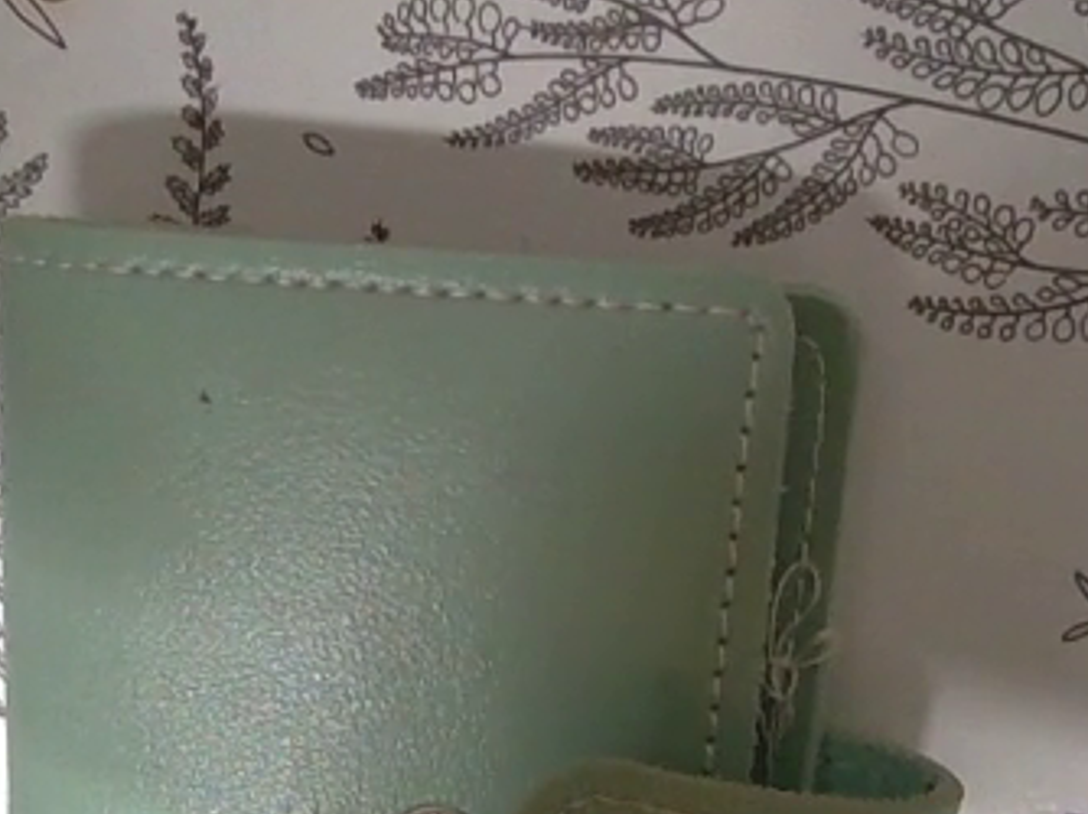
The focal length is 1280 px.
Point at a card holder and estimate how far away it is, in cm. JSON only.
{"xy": [402, 545], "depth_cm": 10.8}
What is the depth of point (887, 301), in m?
0.112
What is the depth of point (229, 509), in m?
0.112
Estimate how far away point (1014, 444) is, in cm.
11.1
